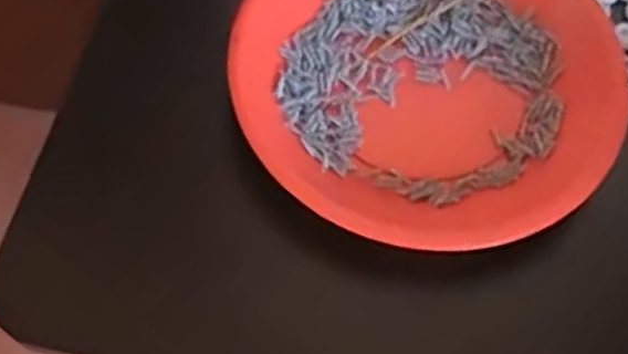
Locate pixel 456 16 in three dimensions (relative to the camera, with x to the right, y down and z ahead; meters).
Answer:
(0.078, -0.088, 0.434)

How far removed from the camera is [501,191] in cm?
38.9

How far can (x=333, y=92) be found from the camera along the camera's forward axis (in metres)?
0.414

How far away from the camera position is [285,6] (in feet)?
1.387

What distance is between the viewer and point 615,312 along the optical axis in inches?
15.88

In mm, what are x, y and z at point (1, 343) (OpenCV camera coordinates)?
(-460, 245, 1188)

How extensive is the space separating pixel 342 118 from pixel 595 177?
0.415 ft

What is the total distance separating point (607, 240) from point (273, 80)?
191mm

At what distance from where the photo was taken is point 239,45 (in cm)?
40.3

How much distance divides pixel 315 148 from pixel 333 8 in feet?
0.288

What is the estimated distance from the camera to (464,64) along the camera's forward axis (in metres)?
0.424

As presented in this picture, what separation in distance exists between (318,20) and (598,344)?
222 mm

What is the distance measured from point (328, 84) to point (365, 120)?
1.09 inches

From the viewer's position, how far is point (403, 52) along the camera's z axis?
0.426m

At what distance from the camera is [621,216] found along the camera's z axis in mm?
413

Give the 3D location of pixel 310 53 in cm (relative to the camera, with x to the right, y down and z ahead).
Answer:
(-0.2, -6.5, 42.1)

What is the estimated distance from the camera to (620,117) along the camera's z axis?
15.35 inches

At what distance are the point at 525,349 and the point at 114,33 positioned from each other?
0.900ft
